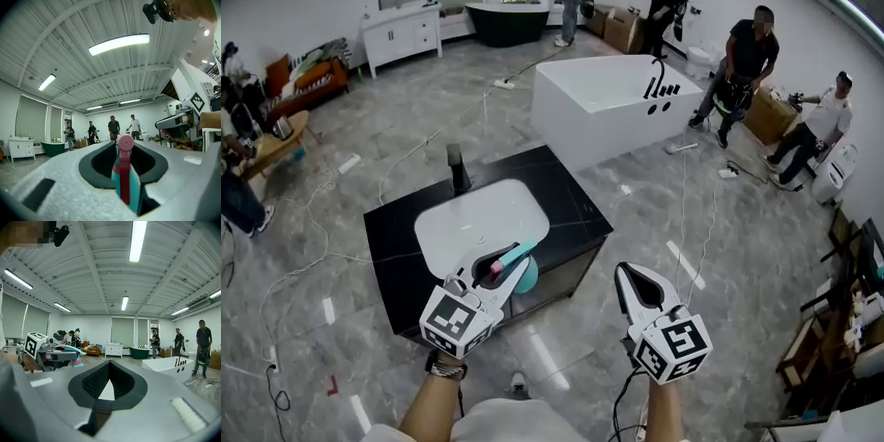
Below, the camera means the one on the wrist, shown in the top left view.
Prompt: What distance separates the spot at pixel (118,114) from the spot at pixel (105,67)? (Unit: metres)
Response: 3.69

Prompt: What distance separates the spot at pixel (131,61) from the spot at pixel (79,119)? (Unit: metres)
Response: 5.24

Prompt: What distance separates the spot at pixel (65,121) from the spot at pixel (156,137)? (Unit: metres)
Response: 6.11

Prompt: What's the depth of the spot at pixel (142,136) in this frame? (Unit: metres)
Response: 3.71

